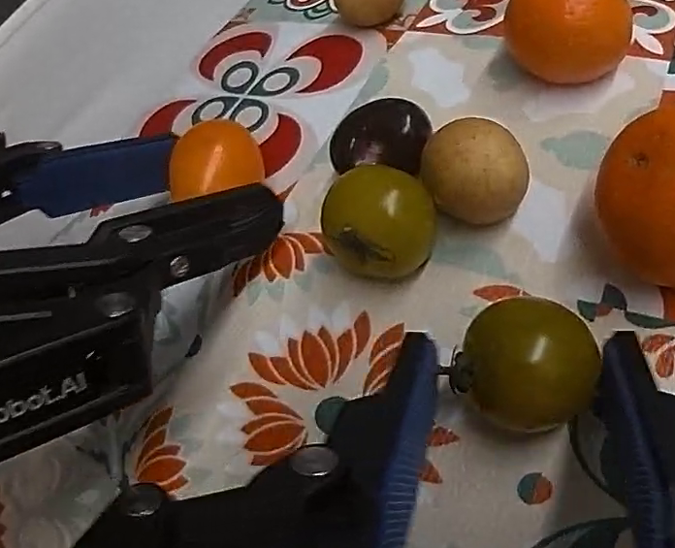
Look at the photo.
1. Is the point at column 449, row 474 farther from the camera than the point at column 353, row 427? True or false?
True.
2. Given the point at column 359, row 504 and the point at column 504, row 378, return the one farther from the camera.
The point at column 504, row 378.
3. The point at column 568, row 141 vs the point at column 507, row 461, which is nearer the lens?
The point at column 507, row 461.
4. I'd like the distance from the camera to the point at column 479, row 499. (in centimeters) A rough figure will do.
12 cm.
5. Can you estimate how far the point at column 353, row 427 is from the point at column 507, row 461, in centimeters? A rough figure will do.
4 cm.
